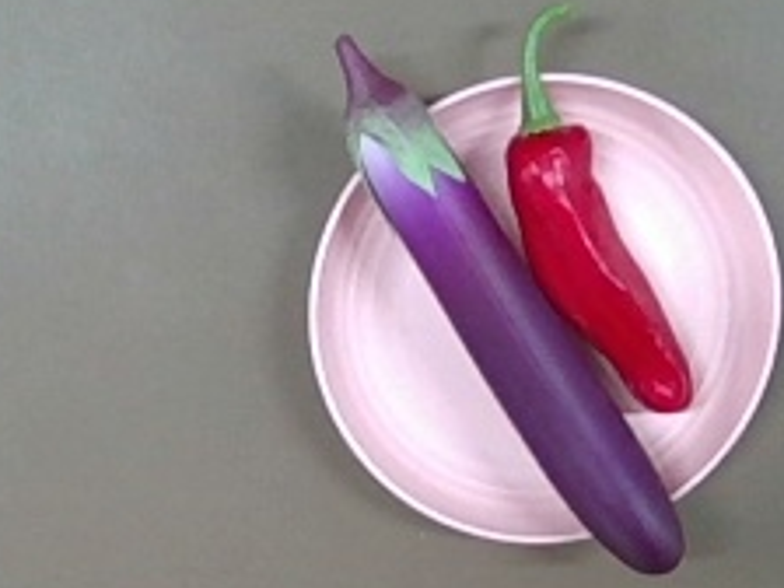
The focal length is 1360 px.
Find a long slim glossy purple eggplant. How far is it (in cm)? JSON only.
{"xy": [537, 365], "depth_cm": 55.1}
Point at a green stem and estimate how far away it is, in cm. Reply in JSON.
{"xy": [537, 120], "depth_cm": 55.3}
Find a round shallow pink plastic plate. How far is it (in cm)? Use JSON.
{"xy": [418, 418], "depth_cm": 60.6}
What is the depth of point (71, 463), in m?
0.626
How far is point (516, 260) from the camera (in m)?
0.548
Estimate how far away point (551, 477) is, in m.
0.571
